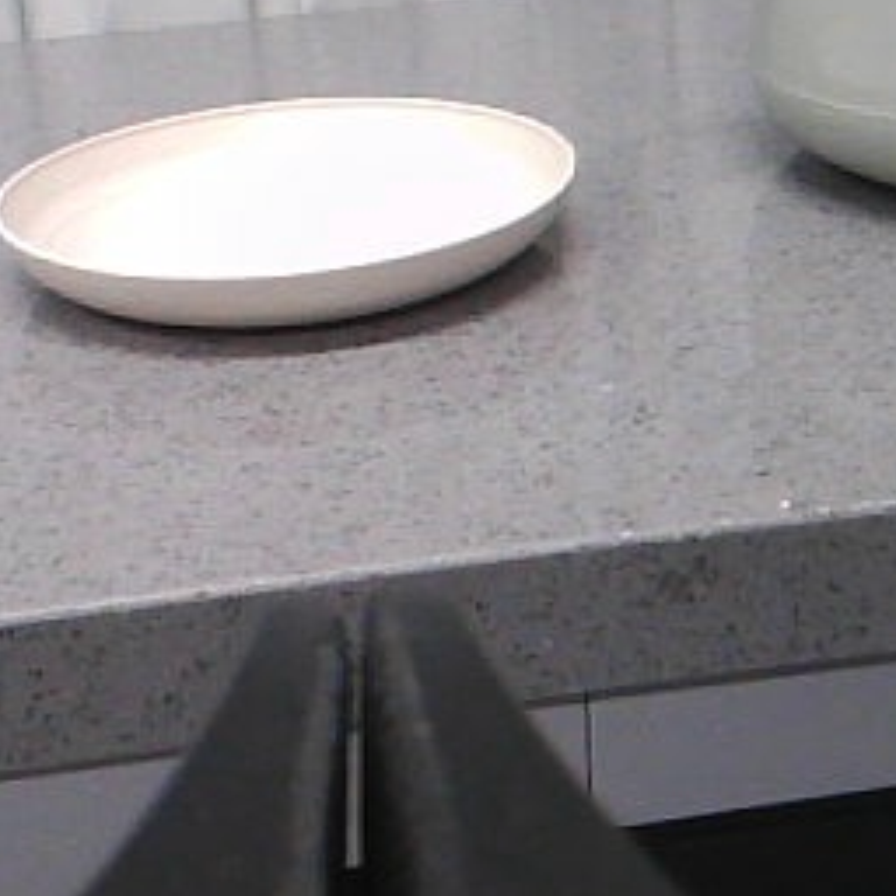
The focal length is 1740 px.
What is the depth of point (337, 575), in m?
0.389
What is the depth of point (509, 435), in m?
0.447
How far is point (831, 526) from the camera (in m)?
0.397
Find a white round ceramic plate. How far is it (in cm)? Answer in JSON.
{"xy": [281, 211], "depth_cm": 61.7}
